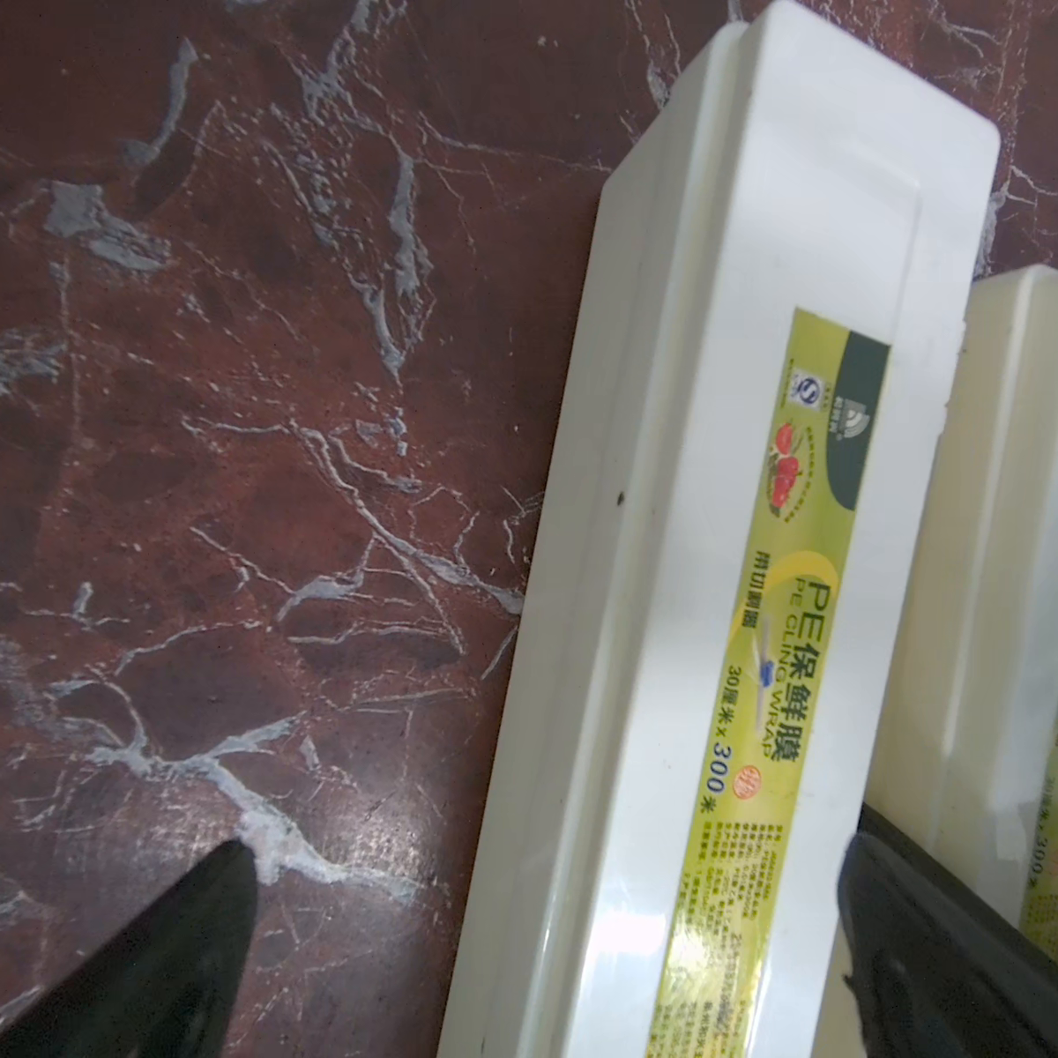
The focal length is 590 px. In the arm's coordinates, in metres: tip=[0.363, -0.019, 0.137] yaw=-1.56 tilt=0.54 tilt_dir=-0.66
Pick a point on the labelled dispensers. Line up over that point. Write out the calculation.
Labelled dispensers: pixel (734, 642)
Spot straight below the gripper: (424, 663)
Error right in the picture ≈ 0.056 m
Error up in the picture ≈ 0.023 m
Picture right, in the arm's axes = (cos(yaw), sin(yaw)) = (cos(-1.56), sin(-1.56)) = (0.011, -1.000)
Picture up, in the arm's axes = (-sin(yaw), cos(yaw)) = (1.000, 0.011)
Move = error right × picture right + error up × picture up = 0.056 × (0.011, -1.000) + 0.023 × (1.000, 0.011) = (0.024, -0.056) m
New position = tip + move = (0.363, -0.019) + (0.024, -0.056) = (0.387, -0.075) m
Length of the move = √(0.024² + (-0.056)²) = 0.061 m
Lined up before moving (within 0.02 m)? 0.061 ≥ 0.02, so no
